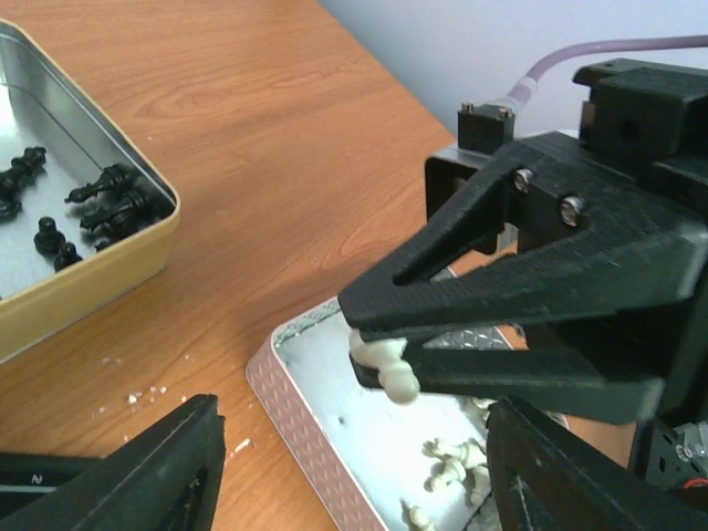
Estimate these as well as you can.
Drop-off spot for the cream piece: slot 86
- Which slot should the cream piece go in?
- Slot 86
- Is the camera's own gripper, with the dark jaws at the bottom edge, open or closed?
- The gripper is open, with its two jaws spread wide apart.
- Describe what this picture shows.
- A black robotic gripper holds a cream chess piece above an open tin of similar pieces on a wooden table, with another tin of black pieces to the left and a second gripper's dark jaws in the foreground.
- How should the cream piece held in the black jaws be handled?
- Grip it gently but securely.
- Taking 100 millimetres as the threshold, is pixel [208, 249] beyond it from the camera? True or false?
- true
